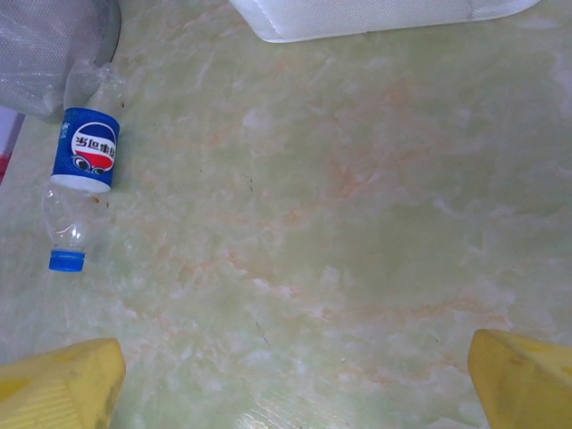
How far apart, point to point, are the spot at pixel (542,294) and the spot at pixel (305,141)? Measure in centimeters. 18.9 centimeters.
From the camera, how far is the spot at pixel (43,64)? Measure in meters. 0.405 meters.
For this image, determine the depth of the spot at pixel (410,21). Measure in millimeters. 250 millimeters.
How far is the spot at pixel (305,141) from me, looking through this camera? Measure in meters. 0.285 meters.
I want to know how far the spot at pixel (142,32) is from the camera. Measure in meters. 0.448 meters.
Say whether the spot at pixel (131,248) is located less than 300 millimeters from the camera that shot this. No.
